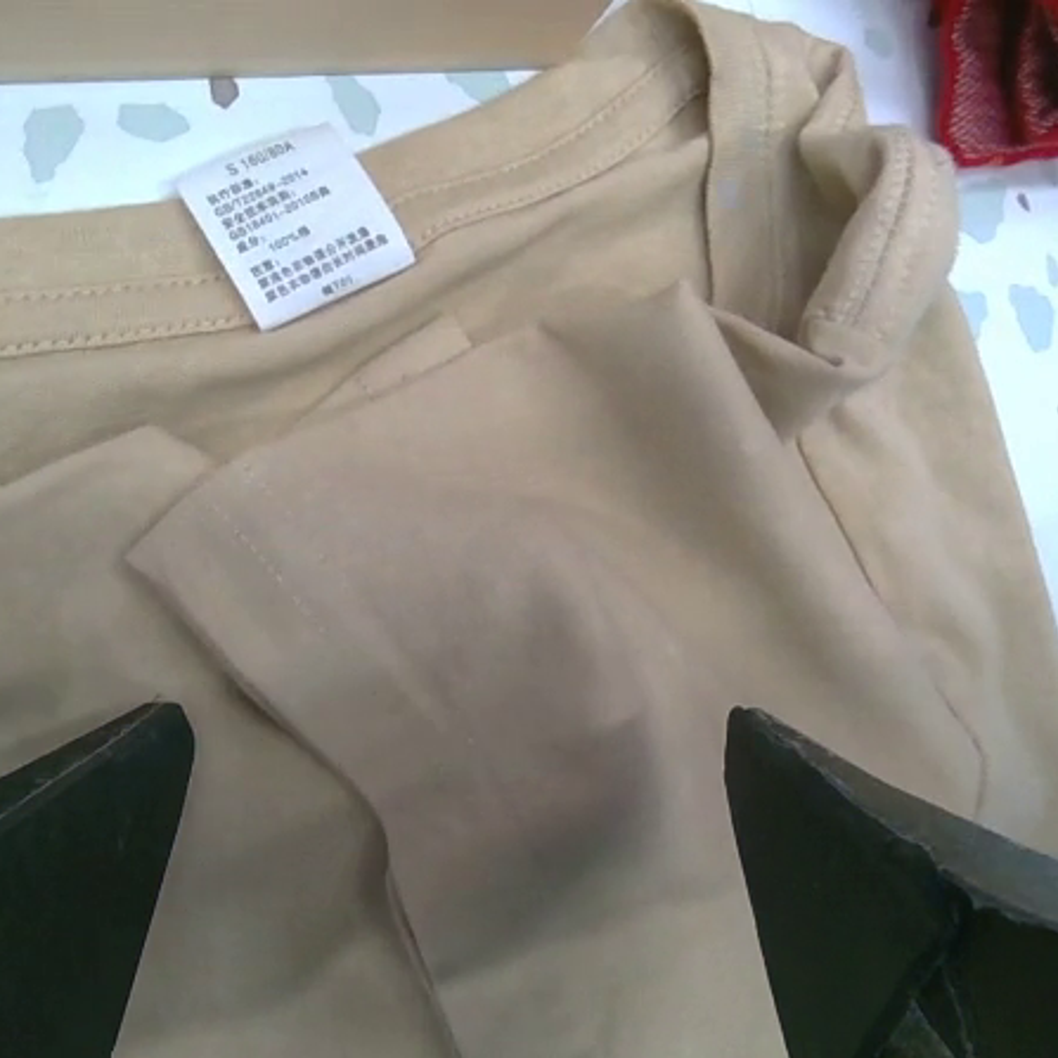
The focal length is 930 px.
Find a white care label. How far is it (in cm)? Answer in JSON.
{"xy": [292, 214], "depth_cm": 16.3}
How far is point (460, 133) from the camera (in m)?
0.180
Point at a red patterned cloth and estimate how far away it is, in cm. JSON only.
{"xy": [1040, 84], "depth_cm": 21.0}
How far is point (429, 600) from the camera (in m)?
0.168
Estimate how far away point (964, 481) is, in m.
0.220
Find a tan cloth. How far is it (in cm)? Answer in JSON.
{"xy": [640, 467], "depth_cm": 18.1}
